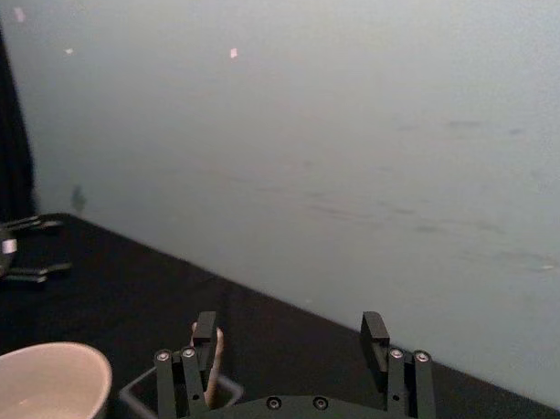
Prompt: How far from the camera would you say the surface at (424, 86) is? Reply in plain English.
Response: In camera coordinates, the surface at (424, 86) has a depth of 0.382 metres.

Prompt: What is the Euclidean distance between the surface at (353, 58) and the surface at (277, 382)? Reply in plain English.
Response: The surface at (277, 382) lies at a distance from the surface at (353, 58) of about 0.378 metres.

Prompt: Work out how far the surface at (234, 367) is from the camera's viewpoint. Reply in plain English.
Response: The surface at (234, 367) lies at roughly 0.416 metres from the camera.

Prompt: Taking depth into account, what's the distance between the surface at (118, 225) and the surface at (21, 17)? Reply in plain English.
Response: The surface at (118, 225) and the surface at (21, 17) are 0.506 metres apart.

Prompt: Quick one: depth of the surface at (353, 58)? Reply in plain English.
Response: The surface at (353, 58) sits 0.415 metres from the camera.

